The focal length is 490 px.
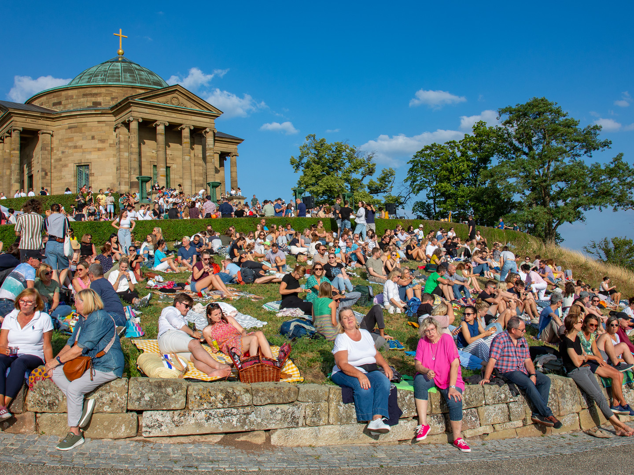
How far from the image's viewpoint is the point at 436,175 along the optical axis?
47594 millimetres

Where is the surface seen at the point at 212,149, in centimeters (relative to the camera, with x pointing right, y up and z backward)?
(-759, 646, -3592)

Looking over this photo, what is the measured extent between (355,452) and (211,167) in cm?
3265

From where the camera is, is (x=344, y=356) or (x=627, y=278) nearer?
(x=344, y=356)

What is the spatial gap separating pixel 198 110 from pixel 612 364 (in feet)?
107

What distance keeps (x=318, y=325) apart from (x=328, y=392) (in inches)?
94.9

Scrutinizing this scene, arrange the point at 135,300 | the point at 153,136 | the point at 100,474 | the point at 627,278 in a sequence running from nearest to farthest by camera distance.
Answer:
1. the point at 100,474
2. the point at 135,300
3. the point at 627,278
4. the point at 153,136

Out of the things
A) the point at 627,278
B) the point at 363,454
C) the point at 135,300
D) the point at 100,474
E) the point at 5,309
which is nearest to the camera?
the point at 100,474

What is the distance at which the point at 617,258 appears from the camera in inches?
1511

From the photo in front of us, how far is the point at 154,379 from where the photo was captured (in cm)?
564

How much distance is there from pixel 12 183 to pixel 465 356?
121 feet

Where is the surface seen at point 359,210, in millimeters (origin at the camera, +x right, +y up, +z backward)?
(1788, 1122, -20458)

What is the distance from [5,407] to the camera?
17.7 feet

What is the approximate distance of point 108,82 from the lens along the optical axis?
122 ft

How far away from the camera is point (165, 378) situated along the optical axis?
5820 mm

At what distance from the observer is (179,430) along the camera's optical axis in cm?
555

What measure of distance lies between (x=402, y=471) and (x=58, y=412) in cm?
387

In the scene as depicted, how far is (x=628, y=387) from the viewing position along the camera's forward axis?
8.18m

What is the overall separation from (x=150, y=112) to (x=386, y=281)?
27.3 meters

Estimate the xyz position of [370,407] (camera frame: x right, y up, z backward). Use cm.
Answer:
(66, -208, -591)

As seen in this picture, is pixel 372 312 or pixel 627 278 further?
pixel 627 278

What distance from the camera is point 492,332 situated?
330 inches

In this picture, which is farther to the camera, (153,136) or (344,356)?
(153,136)
